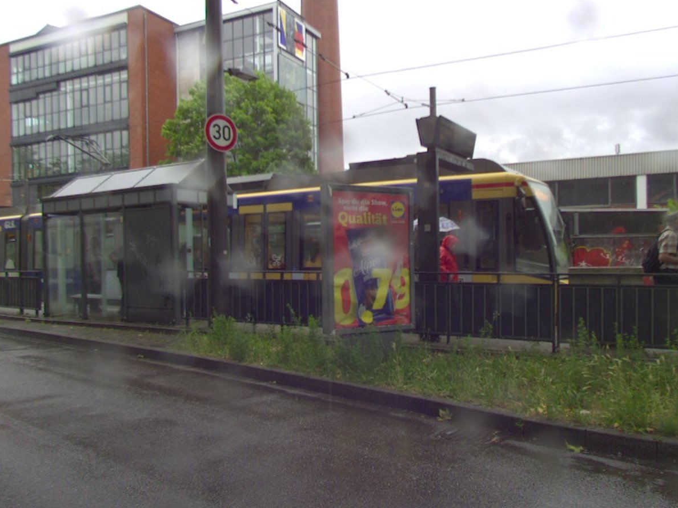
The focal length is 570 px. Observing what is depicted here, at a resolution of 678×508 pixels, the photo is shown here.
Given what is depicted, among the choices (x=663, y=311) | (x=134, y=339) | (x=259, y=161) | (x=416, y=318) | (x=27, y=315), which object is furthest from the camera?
(x=259, y=161)

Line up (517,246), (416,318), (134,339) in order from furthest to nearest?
(517,246) > (134,339) > (416,318)

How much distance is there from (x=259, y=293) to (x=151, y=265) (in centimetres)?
269

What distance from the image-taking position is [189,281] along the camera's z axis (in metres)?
10.3

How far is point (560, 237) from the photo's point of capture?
37.7ft

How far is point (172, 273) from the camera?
10.6 meters

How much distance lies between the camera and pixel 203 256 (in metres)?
11.2

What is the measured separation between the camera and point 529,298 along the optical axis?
7.28m

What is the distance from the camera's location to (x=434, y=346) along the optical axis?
23.7ft

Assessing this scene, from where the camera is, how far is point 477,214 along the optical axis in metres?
10.3

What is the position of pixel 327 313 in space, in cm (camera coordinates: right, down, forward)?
(-15, 73, 715)

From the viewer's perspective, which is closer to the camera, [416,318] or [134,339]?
[416,318]

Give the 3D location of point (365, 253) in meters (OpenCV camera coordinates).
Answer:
(0.34, -0.01, 7.35)

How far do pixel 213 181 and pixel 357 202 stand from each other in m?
5.01

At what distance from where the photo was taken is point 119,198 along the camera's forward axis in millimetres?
11319

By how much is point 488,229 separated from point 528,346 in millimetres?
3390

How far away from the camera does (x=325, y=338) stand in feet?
22.9

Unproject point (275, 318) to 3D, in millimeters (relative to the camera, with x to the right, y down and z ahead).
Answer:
(-1036, 1030, 9354)

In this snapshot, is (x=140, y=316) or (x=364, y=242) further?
(x=140, y=316)

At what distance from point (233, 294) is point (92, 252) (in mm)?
5106

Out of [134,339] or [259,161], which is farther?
[259,161]

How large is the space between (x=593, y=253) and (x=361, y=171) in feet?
26.9

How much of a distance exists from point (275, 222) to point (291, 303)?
11.9ft
